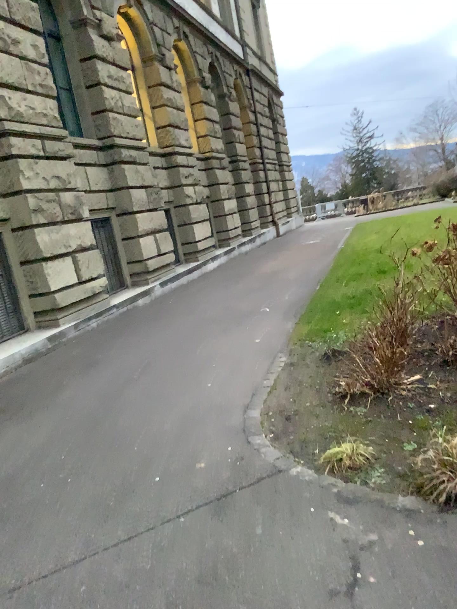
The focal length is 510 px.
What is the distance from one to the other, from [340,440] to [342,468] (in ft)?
1.11

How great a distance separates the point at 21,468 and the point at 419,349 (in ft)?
9.98

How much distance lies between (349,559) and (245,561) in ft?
1.49

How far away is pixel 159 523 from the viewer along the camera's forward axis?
103 inches

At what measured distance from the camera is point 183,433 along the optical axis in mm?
3719

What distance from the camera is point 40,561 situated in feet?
8.13

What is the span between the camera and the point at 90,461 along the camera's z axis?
11.5ft

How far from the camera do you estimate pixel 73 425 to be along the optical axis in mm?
4203

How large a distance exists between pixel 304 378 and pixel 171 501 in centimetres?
192

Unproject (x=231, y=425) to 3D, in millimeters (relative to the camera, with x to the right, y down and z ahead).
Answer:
(26, 940, 3717)

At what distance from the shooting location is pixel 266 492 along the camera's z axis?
2738 millimetres

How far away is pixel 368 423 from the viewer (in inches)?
130

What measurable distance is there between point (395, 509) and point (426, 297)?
2.28 meters

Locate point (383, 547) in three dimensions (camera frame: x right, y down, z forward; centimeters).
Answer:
(67, 107, 217)

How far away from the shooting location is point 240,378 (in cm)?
475

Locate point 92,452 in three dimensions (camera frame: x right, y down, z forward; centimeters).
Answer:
(-97, 111, 365)

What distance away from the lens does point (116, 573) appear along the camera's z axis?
231 centimetres
